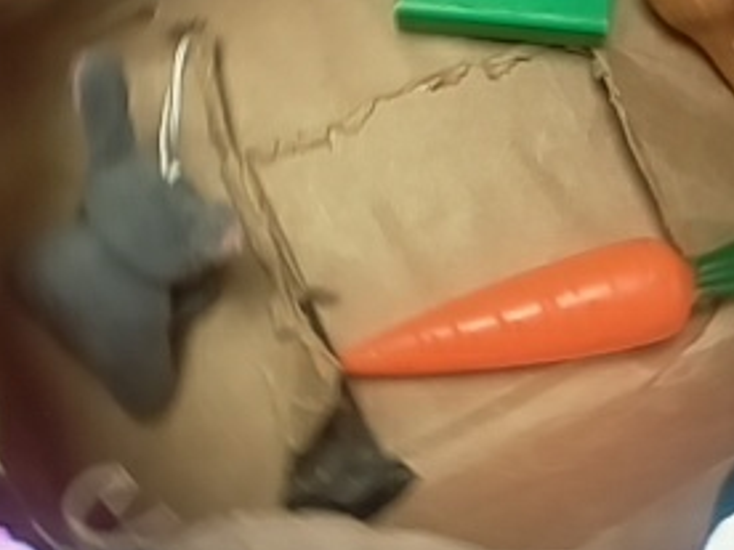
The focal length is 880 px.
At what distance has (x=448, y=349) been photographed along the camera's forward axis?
23.9cm

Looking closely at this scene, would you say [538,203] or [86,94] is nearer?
[86,94]

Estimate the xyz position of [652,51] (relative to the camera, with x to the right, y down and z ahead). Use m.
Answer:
(0.086, -0.067, 0.261)

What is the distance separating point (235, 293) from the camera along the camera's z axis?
0.824 feet

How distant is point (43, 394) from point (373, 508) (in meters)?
0.098

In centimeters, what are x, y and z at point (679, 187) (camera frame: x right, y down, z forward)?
(9.2, -2.5, 25.6)

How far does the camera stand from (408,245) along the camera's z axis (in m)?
0.256

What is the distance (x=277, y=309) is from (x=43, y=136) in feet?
0.289

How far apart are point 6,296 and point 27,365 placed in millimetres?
21

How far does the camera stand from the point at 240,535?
13.2cm

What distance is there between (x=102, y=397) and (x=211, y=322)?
3.7 centimetres

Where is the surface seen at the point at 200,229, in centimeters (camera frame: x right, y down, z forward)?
(-4.0, -1.1, 21.3)

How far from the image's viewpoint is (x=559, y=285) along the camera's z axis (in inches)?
9.31

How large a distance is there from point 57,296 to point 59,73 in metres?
0.076

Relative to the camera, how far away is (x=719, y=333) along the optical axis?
0.804 ft

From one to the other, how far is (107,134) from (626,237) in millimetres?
148

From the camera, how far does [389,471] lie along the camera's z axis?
0.816 ft

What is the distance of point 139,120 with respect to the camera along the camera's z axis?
25.8cm

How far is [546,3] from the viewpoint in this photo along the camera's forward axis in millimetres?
248
